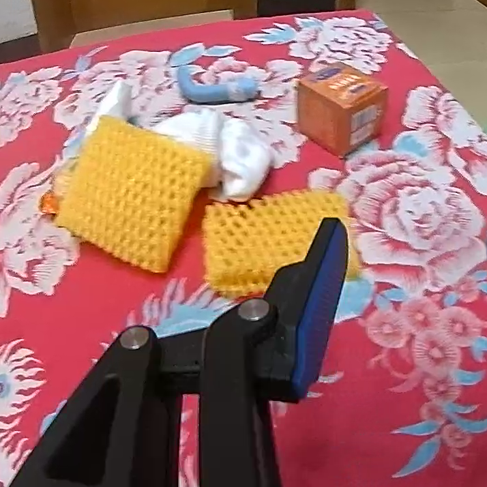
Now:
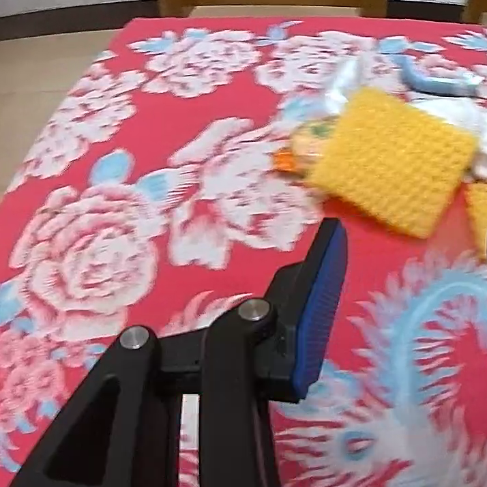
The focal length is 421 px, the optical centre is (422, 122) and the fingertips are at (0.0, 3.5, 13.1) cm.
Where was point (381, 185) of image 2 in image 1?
[112, 221]
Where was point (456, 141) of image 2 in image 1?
[183, 162]
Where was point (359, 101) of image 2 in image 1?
[97, 133]
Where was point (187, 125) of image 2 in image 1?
out of view
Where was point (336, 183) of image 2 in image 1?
[74, 223]
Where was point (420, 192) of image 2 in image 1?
[148, 224]
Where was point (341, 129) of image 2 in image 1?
[80, 166]
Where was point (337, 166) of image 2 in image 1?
[74, 206]
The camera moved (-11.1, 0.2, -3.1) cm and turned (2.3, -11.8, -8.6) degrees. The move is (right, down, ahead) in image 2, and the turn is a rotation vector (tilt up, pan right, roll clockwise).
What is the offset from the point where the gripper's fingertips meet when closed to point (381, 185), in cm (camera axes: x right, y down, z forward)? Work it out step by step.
Same point in image 1: (112, 221)
Lens distortion: too large to triangulate
Estimated depth ~ 23.6 cm
Right of the camera = (x - centre x) * depth / focal length = (381 - 422) * 23.6 / 421 = -2.3 cm
Down from the camera = (y - centre y) * depth / focal length = (185 - 122) * 23.6 / 421 = 3.5 cm
From the fingertips = (right, down, depth) - fingertips = (-2.3, 3.5, 23.6) - (0.0, 3.5, 13.1) = (-2.3, 0.0, 10.5) cm
Between the fingers? no
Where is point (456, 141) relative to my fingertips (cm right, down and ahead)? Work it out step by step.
Same point in image 1: (183, 162)
Lens distortion: too large to triangulate
Estimated depth ~ 25.9 cm
Right of the camera = (x - centre x) * depth / focal length = (456 - 422) * 25.9 / 421 = 2.1 cm
Down from the camera = (y - centre y) * depth / focal length = (141 - 122) * 25.9 / 421 = 1.2 cm
From the fingertips = (right, down, depth) - fingertips = (2.1, 1.2, 25.9) - (0.0, 3.5, 13.1) = (2.1, -2.3, 12.8) cm
Between the fingers? no
